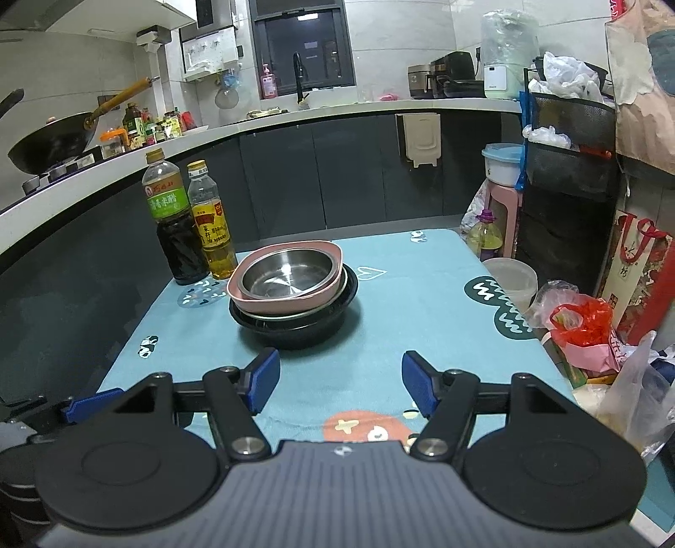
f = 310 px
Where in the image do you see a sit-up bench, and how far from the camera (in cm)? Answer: I can't spot any sit-up bench.
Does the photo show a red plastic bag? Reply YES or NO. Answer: YES.
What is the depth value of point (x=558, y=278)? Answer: Approximately 89.4 centimeters.
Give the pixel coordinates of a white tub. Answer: (x=513, y=278)
